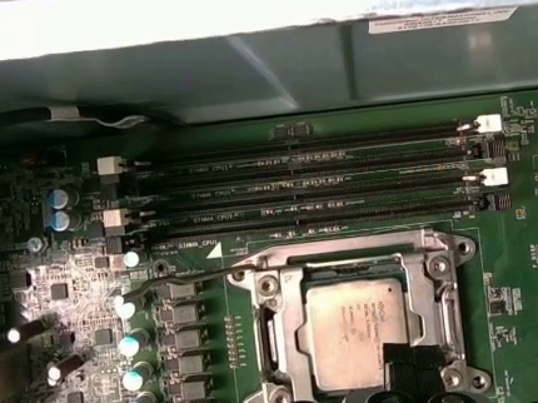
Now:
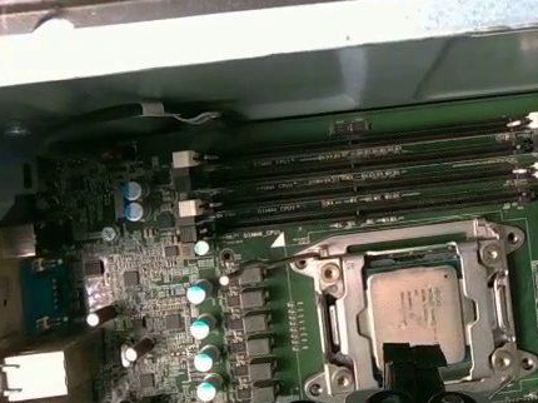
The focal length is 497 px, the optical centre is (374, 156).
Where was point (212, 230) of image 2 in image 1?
[140, 241]
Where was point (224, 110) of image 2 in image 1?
[156, 114]
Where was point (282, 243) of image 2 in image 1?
[218, 254]
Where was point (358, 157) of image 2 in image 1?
[299, 162]
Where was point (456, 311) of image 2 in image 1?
[400, 326]
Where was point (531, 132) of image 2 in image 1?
[483, 136]
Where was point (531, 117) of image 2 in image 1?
[479, 120]
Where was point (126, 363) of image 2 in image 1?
[52, 382]
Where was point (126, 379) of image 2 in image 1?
[54, 399]
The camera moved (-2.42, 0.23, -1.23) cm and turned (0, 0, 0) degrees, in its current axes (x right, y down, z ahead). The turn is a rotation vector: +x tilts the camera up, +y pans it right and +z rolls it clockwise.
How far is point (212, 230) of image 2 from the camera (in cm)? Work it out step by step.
Match in image 1: (140, 241)
Lens distortion: small
Without the rotation = (140, 241) rotated by (0, 0, 0) degrees = (140, 241)
Disparity in x = 140 - 212 = -72 px
Pixels from centre = 140 - 374 = -234 px
Depth = (focal length * move right - pixels from centre * move ahead) / disparity = (497 * (-2.42) - (-234) * (-1.23)) / (-72) = (-1202.74 - 287.82) / (-72) = -1490.56 / (-72) = 20.7 cm
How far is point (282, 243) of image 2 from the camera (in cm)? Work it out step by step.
Match in image 1: (218, 254)
Lens distortion: small
Without the rotation = (218, 254) rotated by (0, 0, 0) degrees = (218, 254)
Disparity in x = 218 - 282 = -64 px
Pixels from centre = 218 - 374 = -156 px
Depth = (focal length * move right - pixels from centre * move ahead) / disparity = (497 * (-2.42) - (-156) * (-1.23)) / (-64) = (-1202.74 - 191.88) / (-64) = -1394.62 / (-64) = 21.8 cm
